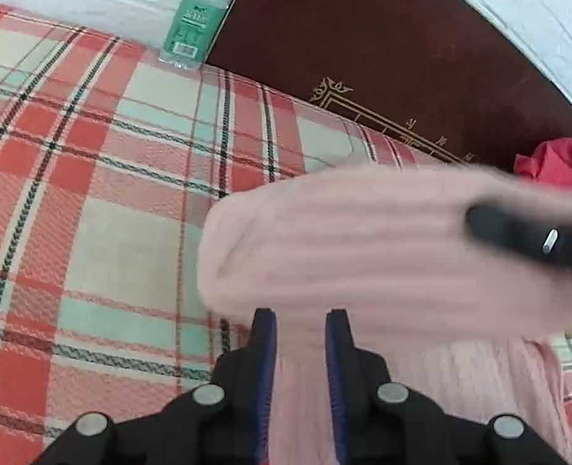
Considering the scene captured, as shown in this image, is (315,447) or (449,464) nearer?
(449,464)

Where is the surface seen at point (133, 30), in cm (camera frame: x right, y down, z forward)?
(-20.1, -26.2, 42.2)

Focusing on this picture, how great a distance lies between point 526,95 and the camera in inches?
20.61

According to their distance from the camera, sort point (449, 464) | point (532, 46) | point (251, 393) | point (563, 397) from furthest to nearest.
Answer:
point (532, 46)
point (563, 397)
point (251, 393)
point (449, 464)

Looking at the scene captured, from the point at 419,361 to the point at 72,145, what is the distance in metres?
0.344

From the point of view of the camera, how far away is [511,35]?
1.496 feet

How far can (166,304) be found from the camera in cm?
24.3

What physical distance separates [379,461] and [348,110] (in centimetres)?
52.6

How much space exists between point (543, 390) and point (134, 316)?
1.500 feet

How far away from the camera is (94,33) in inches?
14.90

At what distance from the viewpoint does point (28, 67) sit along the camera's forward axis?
0.963ft

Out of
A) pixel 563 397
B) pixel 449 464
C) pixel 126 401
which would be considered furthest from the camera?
pixel 563 397

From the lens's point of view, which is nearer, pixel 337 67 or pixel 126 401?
pixel 126 401

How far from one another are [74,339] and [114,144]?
0.169 metres

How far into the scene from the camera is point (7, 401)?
0.153 m

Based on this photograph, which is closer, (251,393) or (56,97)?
(251,393)

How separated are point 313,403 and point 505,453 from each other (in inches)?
7.90

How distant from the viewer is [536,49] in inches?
18.69

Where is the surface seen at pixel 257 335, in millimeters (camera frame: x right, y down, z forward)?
(-8, 28, 103)

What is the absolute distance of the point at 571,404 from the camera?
1.274ft

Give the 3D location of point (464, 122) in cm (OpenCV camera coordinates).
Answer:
(29.2, -18.2, 56.6)

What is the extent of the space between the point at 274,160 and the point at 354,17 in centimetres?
22.6

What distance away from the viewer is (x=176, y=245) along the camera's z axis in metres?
0.274
